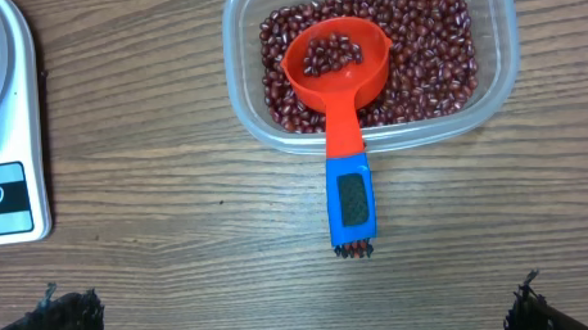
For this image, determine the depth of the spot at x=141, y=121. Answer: 13.0 in
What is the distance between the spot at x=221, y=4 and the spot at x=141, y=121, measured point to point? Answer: 4.3 in
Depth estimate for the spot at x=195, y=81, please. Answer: 12.7 in
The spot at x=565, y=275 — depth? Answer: 10.5 in
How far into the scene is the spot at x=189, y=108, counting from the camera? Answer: 12.7 in
